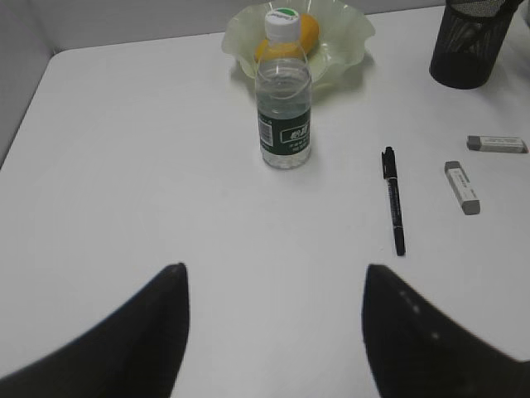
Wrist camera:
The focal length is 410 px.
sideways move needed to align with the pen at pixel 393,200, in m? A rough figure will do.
Just about 0.13 meters to the right.

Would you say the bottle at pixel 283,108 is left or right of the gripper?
Right for the bottle at pixel 283,108.

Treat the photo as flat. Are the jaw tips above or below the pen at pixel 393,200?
The jaw tips appear below the pen at pixel 393,200 in the photo.

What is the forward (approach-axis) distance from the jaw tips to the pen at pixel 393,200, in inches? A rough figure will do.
12 inches ahead.

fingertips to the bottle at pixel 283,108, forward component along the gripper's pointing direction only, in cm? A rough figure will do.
Around 31 centimeters forward.

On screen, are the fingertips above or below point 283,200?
In the photo, the fingertips are below point 283,200.

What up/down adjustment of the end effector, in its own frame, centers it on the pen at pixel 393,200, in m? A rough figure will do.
The gripper should go 0.09 meters down.

